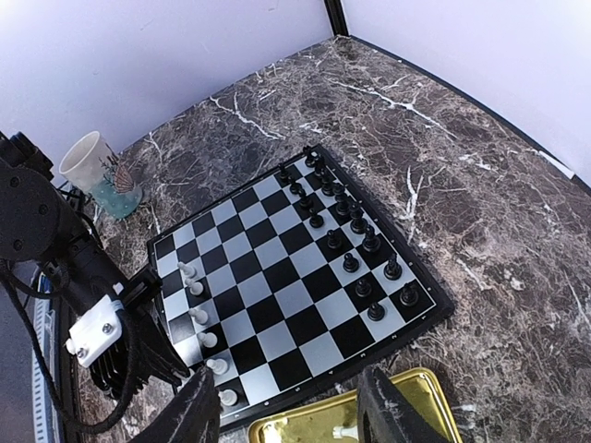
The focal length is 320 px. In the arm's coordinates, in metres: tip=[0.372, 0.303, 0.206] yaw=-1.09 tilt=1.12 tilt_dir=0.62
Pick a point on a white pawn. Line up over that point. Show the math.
White pawn: at (199, 316)
Where the gripper would land: (351, 410)
Gap right in the picture ~ -0.149 m
Gap up in the picture ~ 0.099 m
Picture right, in the arm's axes = (cos(yaw), sin(yaw)) = (cos(-1.09), sin(-1.09)) = (0.462, -0.887)
Picture up, in the arm's axes = (-sin(yaw), cos(yaw)) = (0.887, 0.462)
Move = gap right * picture right + gap up * picture up = -0.149 * (0.462, -0.887) + 0.099 * (0.887, 0.462) = (0.019, 0.178) m
Target = tip + move = (0.372, 0.303) + (0.019, 0.178) = (0.391, 0.481) m
Distance to move = sqrt(0.019**2 + 0.178**2) = 0.179 m
Already lined up (within 0.02 m)? 0.179 >= 0.02, so no
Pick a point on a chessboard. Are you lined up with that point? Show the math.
Chessboard: at (298, 286)
Where the gripper would land: (351, 410)
Gap right in the picture ~ -0.042 m
Gap up in the picture ~ 0.123 m
Picture right, in the arm's axes = (cos(yaw), sin(yaw)) = (cos(-1.09), sin(-1.09)) = (0.462, -0.887)
Picture up, in the arm's axes = (-sin(yaw), cos(yaw)) = (0.887, 0.462)
Move = gap right * picture right + gap up * picture up = -0.042 * (0.462, -0.887) + 0.123 * (0.887, 0.462) = (0.090, 0.094) m
Target = tip + move = (0.372, 0.303) + (0.090, 0.094) = (0.462, 0.397) m
Distance to move = sqrt(0.090**2 + 0.094**2) = 0.130 m
Lined up (within 0.02 m)? 0.130 >= 0.02, so no
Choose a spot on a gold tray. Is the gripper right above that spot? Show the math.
Gold tray: at (308, 424)
Where the gripper would land: (351, 410)
Gap right in the picture ~ -0.038 m
Gap up in the picture ~ -0.011 m
Picture right, in the arm's axes = (cos(yaw), sin(yaw)) = (cos(-1.09), sin(-1.09)) = (0.462, -0.887)
Picture up, in the arm's axes = (-sin(yaw), cos(yaw)) = (0.887, 0.462)
Move = gap right * picture right + gap up * picture up = -0.038 * (0.462, -0.887) + (-0.011) * (0.887, 0.462) = (-0.027, 0.029) m
Target = tip + move = (0.372, 0.303) + (-0.027, 0.029) = (0.345, 0.332) m
Distance to move = sqrt((-0.027)**2 + 0.029**2) = 0.040 m
Lined up (within 0.02 m)? 0.040 >= 0.02, so no
